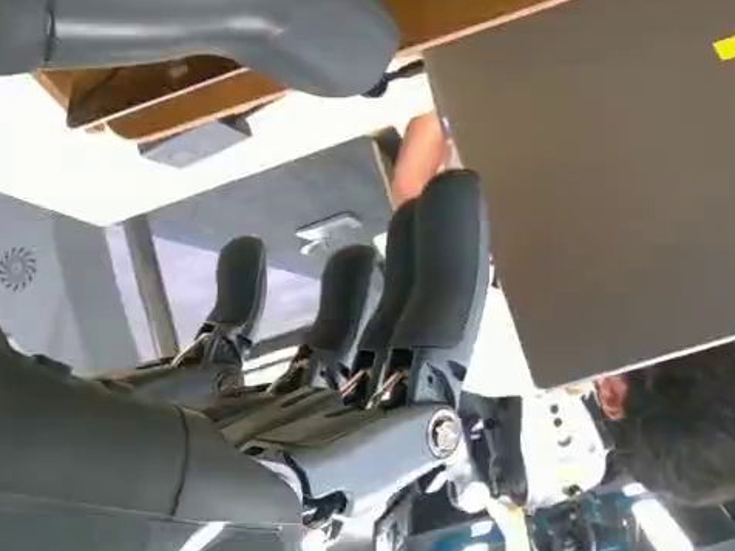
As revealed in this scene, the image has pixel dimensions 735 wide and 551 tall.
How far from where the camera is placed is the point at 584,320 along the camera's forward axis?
1.002ft

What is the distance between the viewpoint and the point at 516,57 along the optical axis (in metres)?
0.375

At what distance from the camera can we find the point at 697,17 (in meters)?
0.350

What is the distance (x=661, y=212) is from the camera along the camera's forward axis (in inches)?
12.41

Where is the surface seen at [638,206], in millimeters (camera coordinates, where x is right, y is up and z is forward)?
(132, 34, 320)

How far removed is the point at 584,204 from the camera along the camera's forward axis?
1.075 feet

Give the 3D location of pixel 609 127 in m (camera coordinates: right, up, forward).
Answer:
(0.125, 0.077, 0.340)

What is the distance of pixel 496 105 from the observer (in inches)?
14.36

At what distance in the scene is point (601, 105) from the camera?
0.346 m

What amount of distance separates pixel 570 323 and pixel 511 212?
2.60 inches

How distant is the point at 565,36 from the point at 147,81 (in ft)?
0.947

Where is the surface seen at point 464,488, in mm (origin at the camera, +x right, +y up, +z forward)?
(290, -638, 1985)

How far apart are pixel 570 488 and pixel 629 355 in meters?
1.872

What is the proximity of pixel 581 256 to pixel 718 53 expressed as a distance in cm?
13.6

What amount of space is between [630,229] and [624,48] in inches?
4.30

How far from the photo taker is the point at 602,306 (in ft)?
1.002

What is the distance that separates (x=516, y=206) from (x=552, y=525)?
196.6 centimetres

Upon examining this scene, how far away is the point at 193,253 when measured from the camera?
375.0 cm
